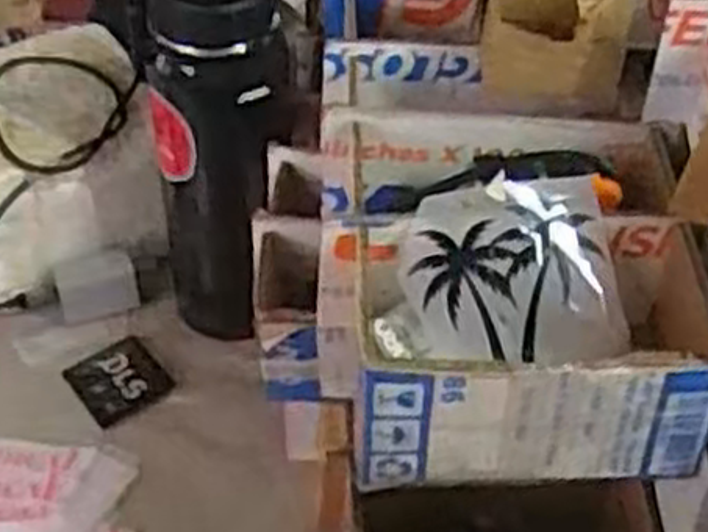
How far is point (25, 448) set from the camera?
74.4 centimetres

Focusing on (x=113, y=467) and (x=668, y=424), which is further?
(x=113, y=467)

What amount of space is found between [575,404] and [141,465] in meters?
0.352

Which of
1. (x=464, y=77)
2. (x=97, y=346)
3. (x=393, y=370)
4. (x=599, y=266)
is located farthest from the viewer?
(x=97, y=346)

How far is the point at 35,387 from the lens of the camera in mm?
780

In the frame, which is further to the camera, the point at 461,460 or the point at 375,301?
the point at 375,301

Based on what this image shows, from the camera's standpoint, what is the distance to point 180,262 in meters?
0.835

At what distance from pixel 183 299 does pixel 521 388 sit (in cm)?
44.0

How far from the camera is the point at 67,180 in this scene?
2.552 ft

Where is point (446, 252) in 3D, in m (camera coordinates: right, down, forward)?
(0.041, -0.006, 0.518)

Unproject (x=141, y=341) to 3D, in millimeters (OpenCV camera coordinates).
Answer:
(-137, 49, 801)

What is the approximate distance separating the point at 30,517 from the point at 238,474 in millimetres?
118

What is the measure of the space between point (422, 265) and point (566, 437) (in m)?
0.098

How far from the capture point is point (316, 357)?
62.0 centimetres

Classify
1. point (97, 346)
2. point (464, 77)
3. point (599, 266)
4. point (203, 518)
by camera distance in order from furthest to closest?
1. point (97, 346)
2. point (203, 518)
3. point (464, 77)
4. point (599, 266)

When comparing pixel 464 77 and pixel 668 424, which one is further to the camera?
pixel 464 77

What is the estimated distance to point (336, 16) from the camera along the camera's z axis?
680 millimetres

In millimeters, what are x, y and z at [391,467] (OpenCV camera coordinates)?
(16, 83, 497)

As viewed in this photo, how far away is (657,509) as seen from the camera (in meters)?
0.572

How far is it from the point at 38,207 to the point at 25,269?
0.166 ft

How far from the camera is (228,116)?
690 mm

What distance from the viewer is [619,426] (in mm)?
484

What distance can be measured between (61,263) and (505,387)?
1.425 ft
